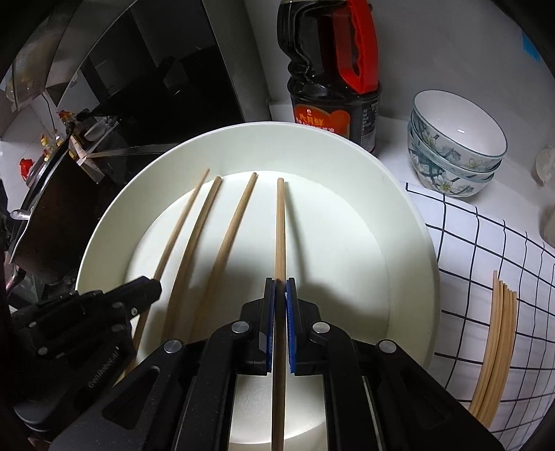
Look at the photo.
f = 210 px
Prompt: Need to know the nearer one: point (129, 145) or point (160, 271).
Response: point (160, 271)

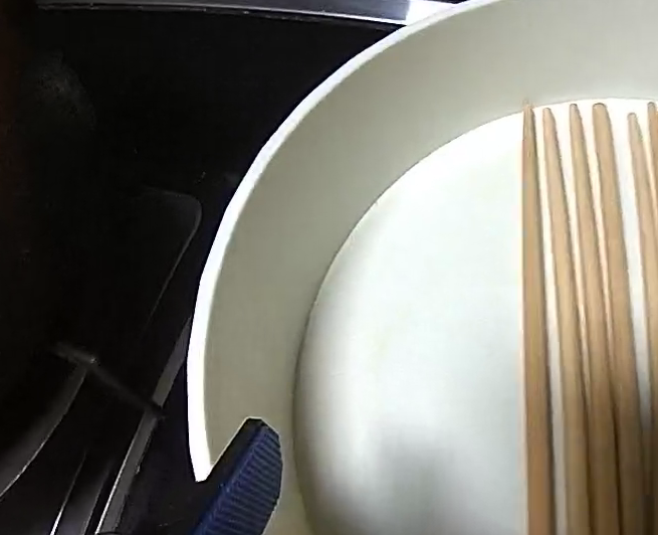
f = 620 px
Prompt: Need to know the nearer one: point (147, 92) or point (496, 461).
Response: point (496, 461)

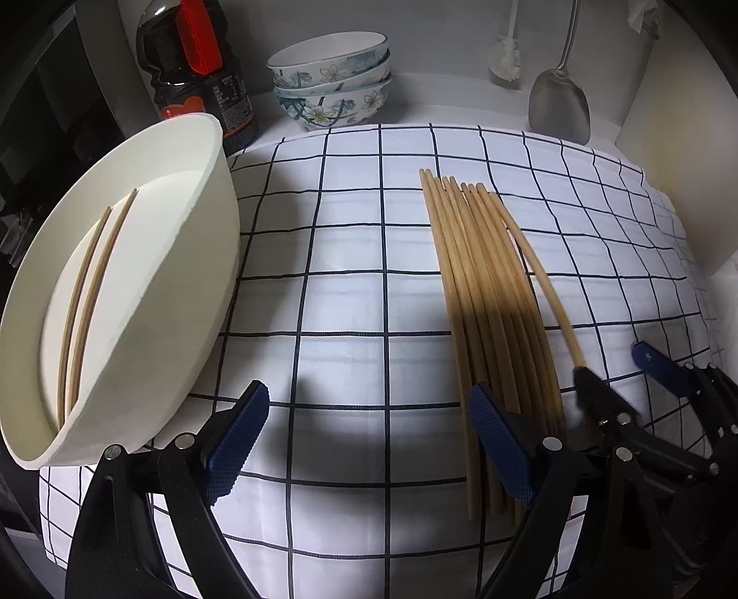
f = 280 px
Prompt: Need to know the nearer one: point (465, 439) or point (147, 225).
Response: point (465, 439)

